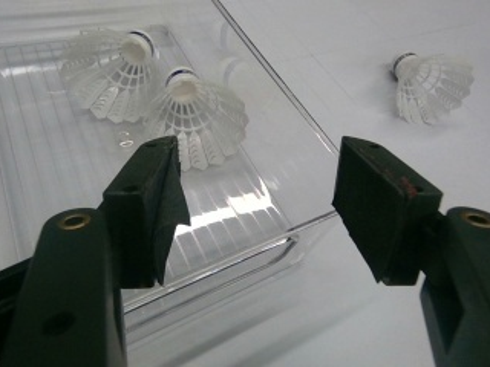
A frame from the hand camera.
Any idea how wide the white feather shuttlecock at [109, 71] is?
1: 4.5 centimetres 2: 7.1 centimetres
2
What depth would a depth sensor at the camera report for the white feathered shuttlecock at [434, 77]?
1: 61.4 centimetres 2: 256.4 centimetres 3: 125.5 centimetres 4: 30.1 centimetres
4
